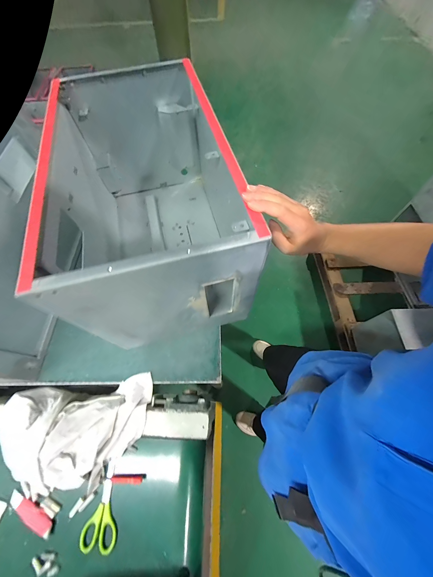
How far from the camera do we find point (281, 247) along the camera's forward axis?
32.3 centimetres

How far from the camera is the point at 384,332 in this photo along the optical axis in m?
0.91

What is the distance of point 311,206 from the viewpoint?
1.63m

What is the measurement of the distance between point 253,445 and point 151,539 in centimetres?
80.4

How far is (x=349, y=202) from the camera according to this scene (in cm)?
168.6

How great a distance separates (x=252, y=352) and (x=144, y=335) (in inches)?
33.71

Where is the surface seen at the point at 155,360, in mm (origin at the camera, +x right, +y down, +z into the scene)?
(-138, 163, 495)

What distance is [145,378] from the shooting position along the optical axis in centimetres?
50.8

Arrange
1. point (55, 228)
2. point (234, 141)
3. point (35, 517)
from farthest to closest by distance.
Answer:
point (234, 141) → point (35, 517) → point (55, 228)

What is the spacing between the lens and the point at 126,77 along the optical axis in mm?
493

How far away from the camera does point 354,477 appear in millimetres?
191

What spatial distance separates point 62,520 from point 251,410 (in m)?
0.89

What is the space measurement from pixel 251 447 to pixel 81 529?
33.24 inches

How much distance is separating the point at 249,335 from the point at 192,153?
3.025 ft

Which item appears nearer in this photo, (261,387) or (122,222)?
(122,222)

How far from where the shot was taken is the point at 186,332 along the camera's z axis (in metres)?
0.52

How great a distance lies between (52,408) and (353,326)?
1230mm

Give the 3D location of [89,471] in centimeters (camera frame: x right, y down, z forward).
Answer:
(-23.0, 33.0, 39.6)

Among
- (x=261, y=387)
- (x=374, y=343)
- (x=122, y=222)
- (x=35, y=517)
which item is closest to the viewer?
(x=35, y=517)

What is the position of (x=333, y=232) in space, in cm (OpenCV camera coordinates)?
(17.3, -8.3, 32.5)

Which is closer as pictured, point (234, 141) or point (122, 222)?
point (122, 222)

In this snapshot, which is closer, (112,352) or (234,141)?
(112,352)

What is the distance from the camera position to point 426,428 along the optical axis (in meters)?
0.17
